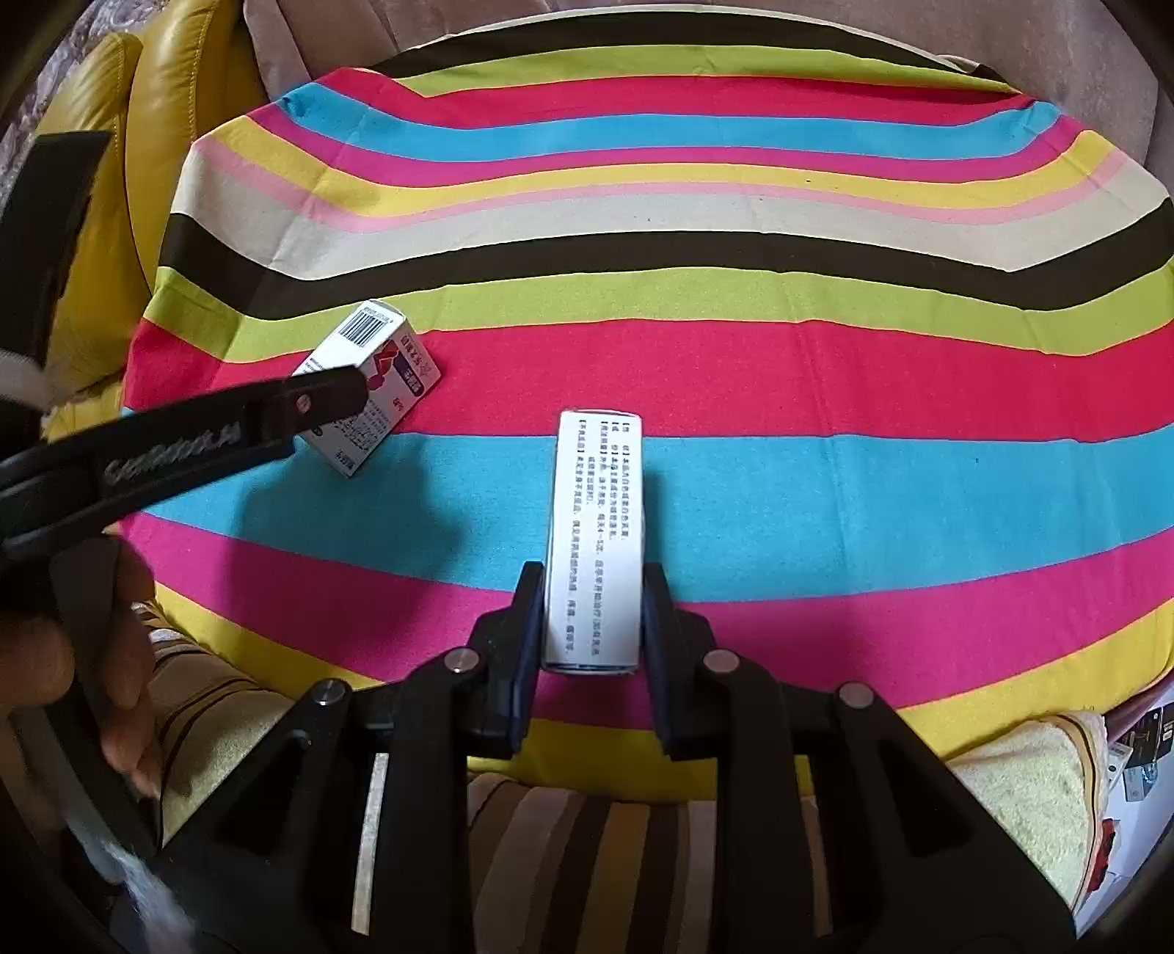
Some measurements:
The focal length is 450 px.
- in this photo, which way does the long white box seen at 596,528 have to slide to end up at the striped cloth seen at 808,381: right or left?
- right
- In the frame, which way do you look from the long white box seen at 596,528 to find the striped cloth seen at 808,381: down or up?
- up
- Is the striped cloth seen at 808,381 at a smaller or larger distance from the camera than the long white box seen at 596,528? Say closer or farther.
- farther
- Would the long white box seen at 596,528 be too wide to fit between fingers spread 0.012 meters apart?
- yes
